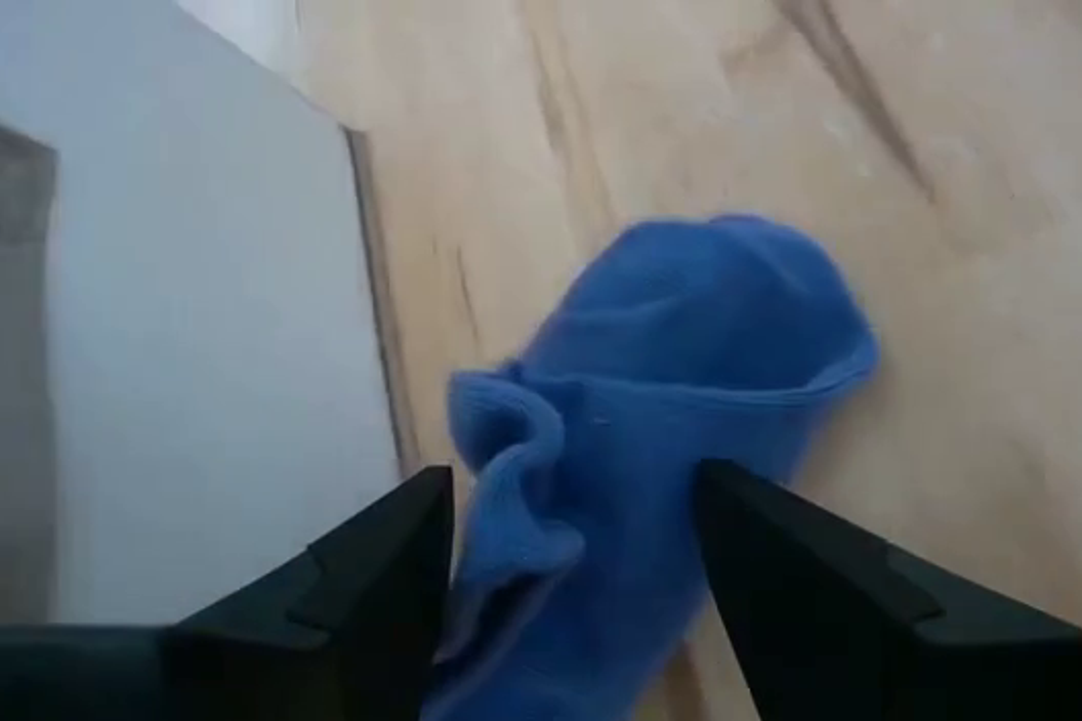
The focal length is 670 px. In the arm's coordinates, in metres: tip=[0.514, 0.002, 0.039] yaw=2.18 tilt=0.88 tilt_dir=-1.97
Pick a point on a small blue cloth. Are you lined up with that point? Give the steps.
Small blue cloth: pixel (687, 410)
Going straight down, the gripper lands at: (587, 492)
Gap right in the picture ≈ 0.018 m
Gap up in the picture ≈ 0.012 m
Picture right, in the arm's axes = (cos(yaw), sin(yaw)) = (cos(2.18), sin(2.18)) = (-0.572, 0.820)
Picture up, in the arm's axes = (-sin(yaw), cos(yaw)) = (-0.820, -0.572)
Move = gap right × picture right + gap up × picture up = 0.018 × (-0.572, 0.820) + 0.012 × (-0.820, -0.572) = (-0.020, 0.008) m
Target = tip + move = (0.514, 0.002) + (-0.020, 0.008) = (0.494, 0.010) m
Length of the move = √((-0.020)² + 0.008²) = 0.022 m
Lined up (within 0.02 m)? 0.022 ≥ 0.02, so no
